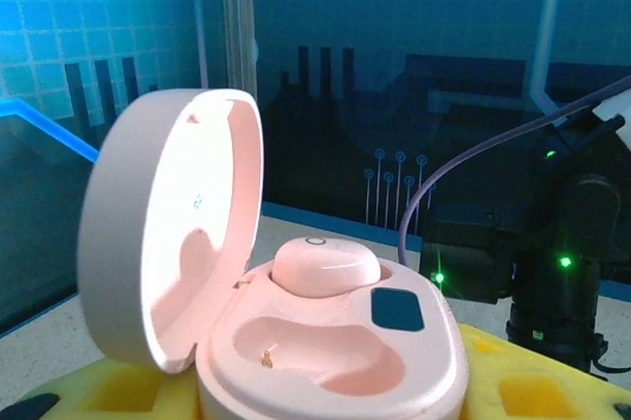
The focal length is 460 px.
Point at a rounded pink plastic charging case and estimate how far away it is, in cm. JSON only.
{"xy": [307, 385], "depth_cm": 5.7}
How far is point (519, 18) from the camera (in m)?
0.62
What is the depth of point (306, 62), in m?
0.79
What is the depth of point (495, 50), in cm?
64.4
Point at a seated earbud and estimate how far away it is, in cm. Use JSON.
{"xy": [311, 266], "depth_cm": 8.4}
